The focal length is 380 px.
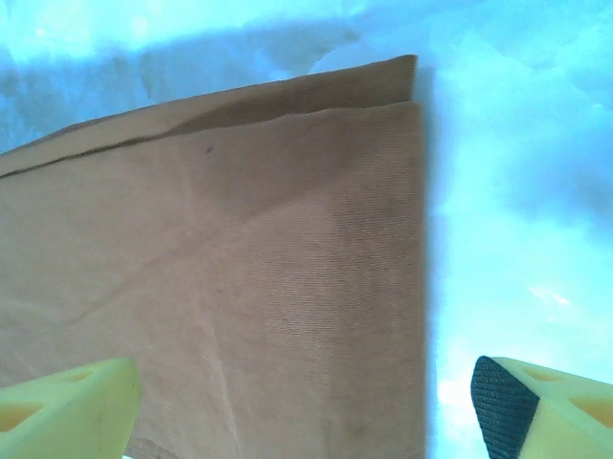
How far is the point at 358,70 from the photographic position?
0.14 m

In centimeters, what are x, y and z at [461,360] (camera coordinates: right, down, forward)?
(6.2, 5.1, 15.0)

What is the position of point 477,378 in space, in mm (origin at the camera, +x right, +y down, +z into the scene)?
(42, 36, 92)

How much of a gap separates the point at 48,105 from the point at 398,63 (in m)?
0.25

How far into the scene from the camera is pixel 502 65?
12.2 cm

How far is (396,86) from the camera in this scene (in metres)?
0.14

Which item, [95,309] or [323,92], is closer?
[323,92]

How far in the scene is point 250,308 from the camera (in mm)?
180

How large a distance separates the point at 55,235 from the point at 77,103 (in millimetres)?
87

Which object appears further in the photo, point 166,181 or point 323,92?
point 166,181

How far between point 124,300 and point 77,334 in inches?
2.43

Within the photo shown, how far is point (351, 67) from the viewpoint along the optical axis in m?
0.15

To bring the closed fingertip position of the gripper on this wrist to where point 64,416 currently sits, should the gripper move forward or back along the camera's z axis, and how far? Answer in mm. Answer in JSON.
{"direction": "back", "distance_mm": 27}

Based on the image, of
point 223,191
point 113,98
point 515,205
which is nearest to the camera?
point 515,205

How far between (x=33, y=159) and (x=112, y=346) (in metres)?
0.12

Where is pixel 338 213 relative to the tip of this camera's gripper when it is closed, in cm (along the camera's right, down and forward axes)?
(1.2, -4.3, 5.6)

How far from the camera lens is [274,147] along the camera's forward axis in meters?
0.15

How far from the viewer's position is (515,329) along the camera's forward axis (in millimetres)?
137

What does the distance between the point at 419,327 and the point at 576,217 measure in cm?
6.8

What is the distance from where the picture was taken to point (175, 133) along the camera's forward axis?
175 mm

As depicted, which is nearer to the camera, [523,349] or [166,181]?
[523,349]

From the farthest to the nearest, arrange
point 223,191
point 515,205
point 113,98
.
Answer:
point 113,98 > point 223,191 > point 515,205

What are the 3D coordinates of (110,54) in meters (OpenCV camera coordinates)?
(-0.114, -0.105, 0.217)

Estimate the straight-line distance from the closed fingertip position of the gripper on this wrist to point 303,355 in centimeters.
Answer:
8.1

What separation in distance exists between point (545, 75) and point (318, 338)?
0.13 meters

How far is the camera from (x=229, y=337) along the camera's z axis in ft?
0.63

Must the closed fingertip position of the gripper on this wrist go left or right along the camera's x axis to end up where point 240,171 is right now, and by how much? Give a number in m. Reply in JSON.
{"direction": "left", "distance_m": 0.029}
